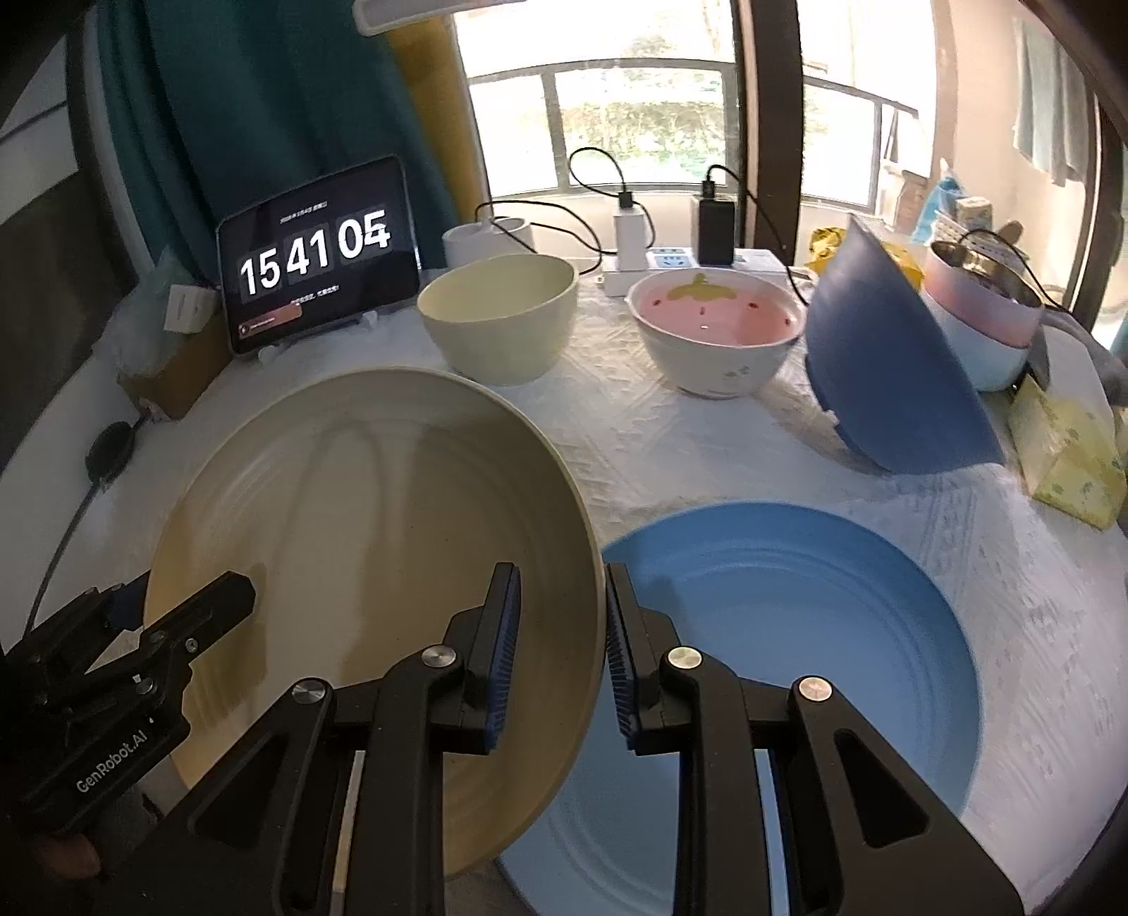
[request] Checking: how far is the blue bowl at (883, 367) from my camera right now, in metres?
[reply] 0.151 m, roughly.
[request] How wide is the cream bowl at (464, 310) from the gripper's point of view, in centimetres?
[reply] That'd be about 9.9 cm.
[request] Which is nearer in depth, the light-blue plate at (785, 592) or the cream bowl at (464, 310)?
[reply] I'd say the light-blue plate.
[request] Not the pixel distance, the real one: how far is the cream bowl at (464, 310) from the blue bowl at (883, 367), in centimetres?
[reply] The distance is about 29.8 cm.
